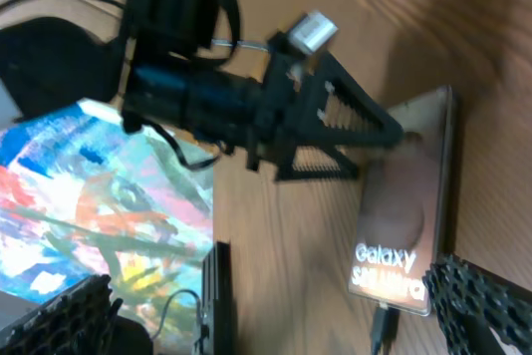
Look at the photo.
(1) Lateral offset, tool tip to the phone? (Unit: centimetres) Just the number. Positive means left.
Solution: -10.5
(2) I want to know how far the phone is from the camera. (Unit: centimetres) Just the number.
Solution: 23.1
